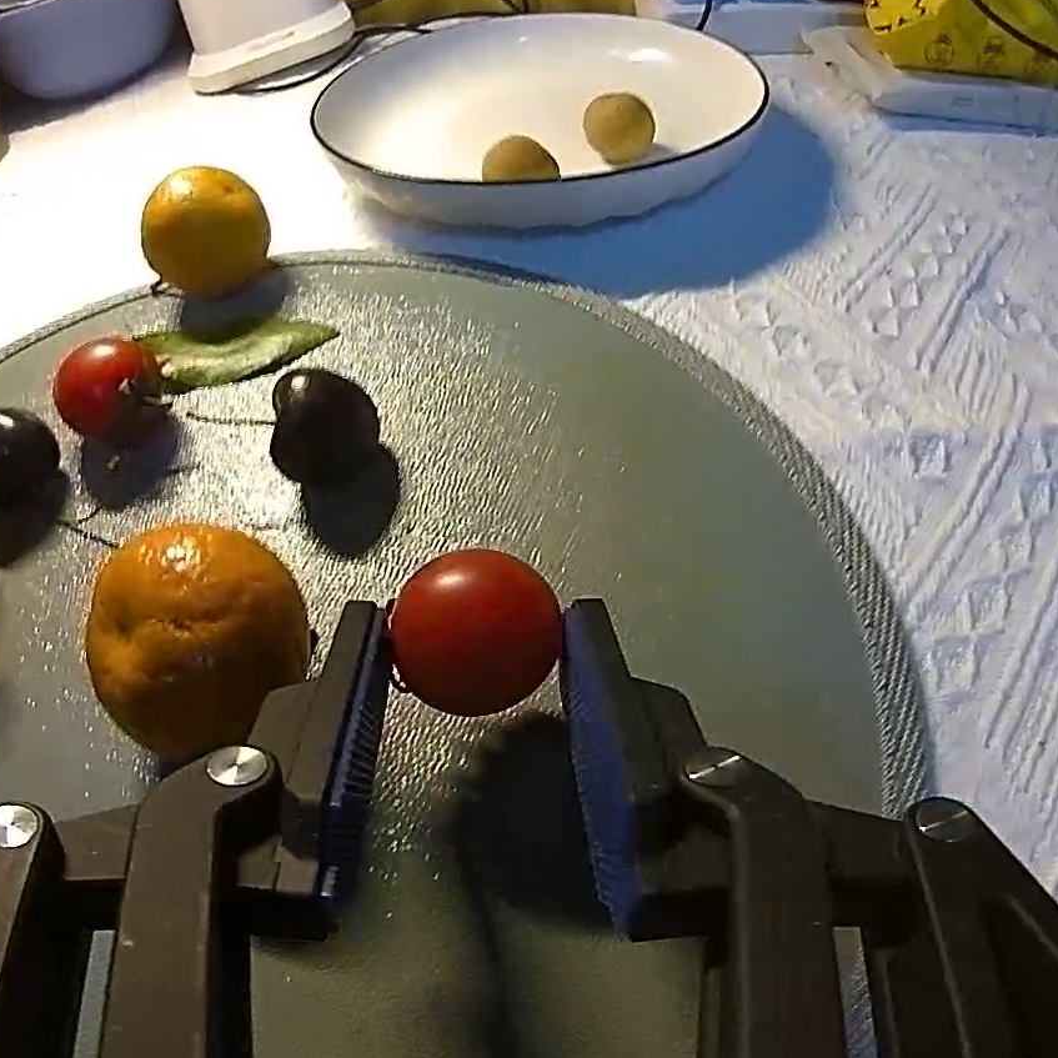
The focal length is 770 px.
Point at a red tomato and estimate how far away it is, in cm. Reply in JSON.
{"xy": [474, 631], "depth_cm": 11.2}
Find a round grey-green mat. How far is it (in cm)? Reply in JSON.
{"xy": [608, 404], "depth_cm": 19.1}
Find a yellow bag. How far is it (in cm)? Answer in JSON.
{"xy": [958, 4], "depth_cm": 25.3}
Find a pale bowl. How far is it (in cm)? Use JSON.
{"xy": [84, 29], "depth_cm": 38.2}
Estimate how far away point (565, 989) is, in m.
0.10
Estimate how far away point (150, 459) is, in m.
0.20
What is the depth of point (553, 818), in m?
0.12
